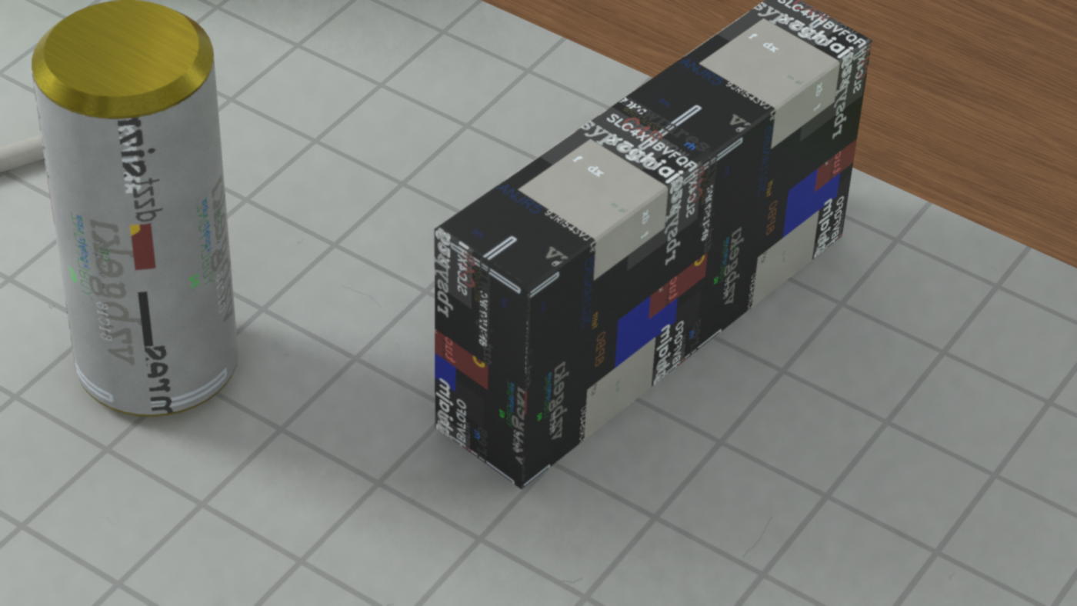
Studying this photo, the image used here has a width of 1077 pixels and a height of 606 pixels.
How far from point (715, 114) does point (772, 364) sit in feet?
0.31

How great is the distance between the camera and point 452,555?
77.5cm

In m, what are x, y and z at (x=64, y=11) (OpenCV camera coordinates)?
(-0.181, -0.111, 0.961)

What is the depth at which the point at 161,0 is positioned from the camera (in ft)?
3.17

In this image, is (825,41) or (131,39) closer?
(131,39)

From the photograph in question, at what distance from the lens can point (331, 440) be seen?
808 mm

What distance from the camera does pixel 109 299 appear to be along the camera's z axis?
0.77 m

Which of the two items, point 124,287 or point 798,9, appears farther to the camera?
point 798,9

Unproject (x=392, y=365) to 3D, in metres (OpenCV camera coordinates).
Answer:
(-0.048, 0.021, 0.832)

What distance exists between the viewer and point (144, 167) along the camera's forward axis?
0.73 m

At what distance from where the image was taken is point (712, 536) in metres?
0.78

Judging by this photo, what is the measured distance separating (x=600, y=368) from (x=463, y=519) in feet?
0.21

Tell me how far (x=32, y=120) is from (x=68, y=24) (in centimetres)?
18.0

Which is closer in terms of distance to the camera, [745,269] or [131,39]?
[131,39]

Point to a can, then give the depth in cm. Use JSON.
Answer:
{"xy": [138, 204], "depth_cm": 74.3}

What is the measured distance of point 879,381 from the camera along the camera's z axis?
833 mm

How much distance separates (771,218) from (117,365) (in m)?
0.22

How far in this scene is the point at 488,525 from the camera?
78.4 centimetres
